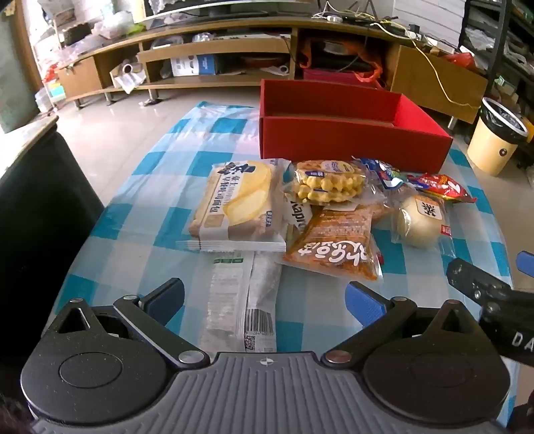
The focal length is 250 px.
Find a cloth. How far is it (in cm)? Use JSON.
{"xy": [130, 253], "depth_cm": 24.8}
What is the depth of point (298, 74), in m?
0.88
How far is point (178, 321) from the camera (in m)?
0.21
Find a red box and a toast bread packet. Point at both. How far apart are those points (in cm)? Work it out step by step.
Red box: pixel (306, 119), depth ≈ 27.4 cm
Toast bread packet: pixel (240, 211), depth ≈ 23.6 cm
Gap across the image ≈ 13.3 cm
Depth gap = 27.4 - 23.6 = 3.8 cm
Distance = √(gap across the image² + depth gap²) = √(13.3² + 3.8²) = 13.8 cm
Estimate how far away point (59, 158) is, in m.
0.23
